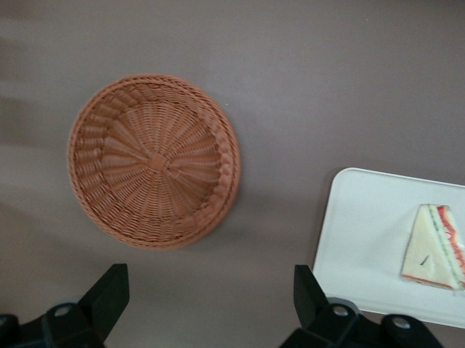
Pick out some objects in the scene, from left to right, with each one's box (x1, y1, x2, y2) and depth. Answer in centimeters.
- brown wicker basket: [68, 75, 240, 249], 50.6 cm
- white tray: [313, 168, 465, 328], 51.1 cm

